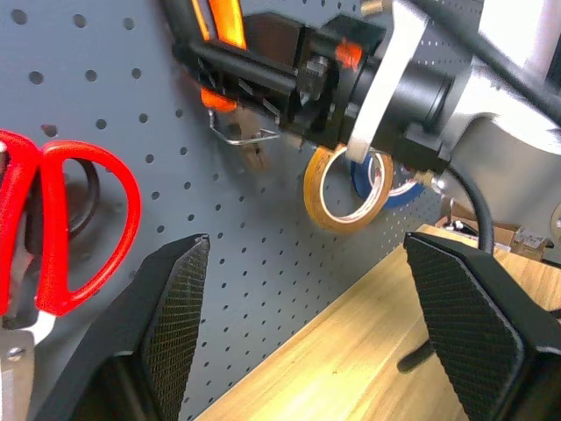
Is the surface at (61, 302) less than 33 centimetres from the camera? yes
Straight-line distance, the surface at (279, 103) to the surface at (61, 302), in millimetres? 139
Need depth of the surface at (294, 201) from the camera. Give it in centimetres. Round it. 32
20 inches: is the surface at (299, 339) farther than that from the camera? no
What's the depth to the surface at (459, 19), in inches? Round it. 4
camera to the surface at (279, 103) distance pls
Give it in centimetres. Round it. 17
